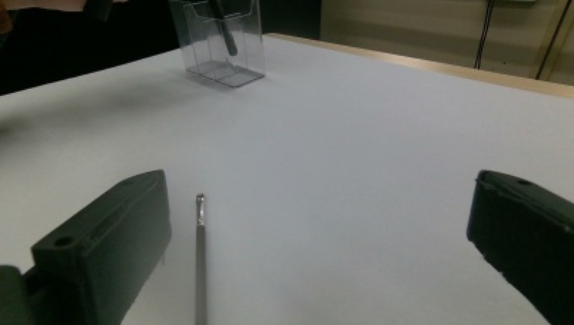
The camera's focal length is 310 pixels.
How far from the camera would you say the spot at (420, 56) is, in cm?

145.0 centimeters.

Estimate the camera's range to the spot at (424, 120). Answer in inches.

12.2 inches.

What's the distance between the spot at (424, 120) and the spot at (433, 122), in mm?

8 millimeters.

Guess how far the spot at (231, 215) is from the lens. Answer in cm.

22.2 centimeters.

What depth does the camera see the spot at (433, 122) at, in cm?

30.7 centimeters.

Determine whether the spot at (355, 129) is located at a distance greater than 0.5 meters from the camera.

No.

